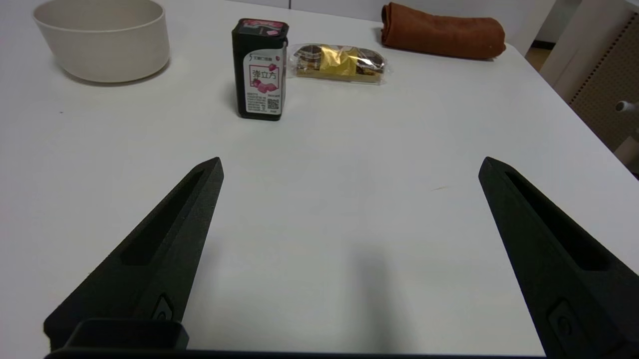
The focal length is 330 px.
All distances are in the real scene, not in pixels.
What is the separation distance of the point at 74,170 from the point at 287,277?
8.01 inches

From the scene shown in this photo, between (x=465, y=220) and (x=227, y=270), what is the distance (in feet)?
0.654

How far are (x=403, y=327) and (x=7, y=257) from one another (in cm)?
25.5

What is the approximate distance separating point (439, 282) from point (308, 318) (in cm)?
9.8

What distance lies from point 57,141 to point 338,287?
282 mm

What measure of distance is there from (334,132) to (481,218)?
0.168 meters

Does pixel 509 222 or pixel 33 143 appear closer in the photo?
pixel 509 222

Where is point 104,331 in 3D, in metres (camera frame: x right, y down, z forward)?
(-0.042, 0.029, 0.062)

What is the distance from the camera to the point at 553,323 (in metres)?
0.087

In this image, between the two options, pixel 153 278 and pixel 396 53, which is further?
pixel 396 53

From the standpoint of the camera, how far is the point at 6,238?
0.215 m

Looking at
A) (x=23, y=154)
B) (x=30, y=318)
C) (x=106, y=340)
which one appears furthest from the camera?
(x=23, y=154)

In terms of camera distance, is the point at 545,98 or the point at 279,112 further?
the point at 545,98

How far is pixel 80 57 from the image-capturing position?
33.8cm

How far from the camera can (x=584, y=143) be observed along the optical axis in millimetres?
398

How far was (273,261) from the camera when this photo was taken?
8.97 inches

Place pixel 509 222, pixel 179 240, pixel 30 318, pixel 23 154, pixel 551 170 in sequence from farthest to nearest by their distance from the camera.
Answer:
1. pixel 551 170
2. pixel 23 154
3. pixel 30 318
4. pixel 509 222
5. pixel 179 240

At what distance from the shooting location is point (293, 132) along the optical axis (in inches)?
13.56

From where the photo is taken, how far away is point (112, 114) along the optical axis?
1.085 feet

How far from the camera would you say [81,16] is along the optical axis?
1.300 ft

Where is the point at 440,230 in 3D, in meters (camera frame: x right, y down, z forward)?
(0.098, 0.038, 0.268)

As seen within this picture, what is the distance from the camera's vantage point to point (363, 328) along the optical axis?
20.1 centimetres

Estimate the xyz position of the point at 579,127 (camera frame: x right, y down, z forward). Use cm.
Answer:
(34.1, -7.5, 42.7)
